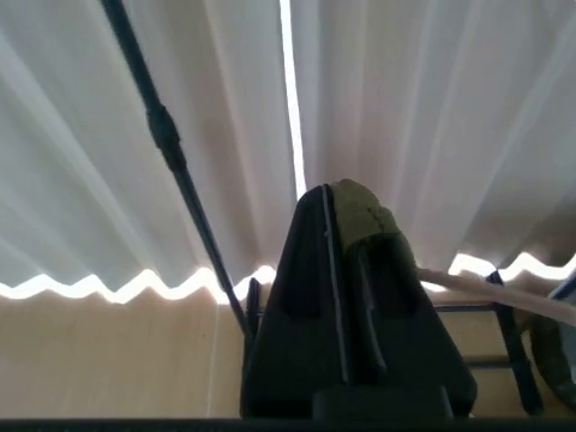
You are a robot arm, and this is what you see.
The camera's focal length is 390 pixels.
### camera to the point at 73,25 distance pls
Measure in inches.
22.7

### What is the direct line distance between the point at 370,144 and the point at 73,25 in inches?
20.6

### The point at 268,264 — depth in inches?
47.5

### What is the depth value of the point at 370,144 in inches?
30.3

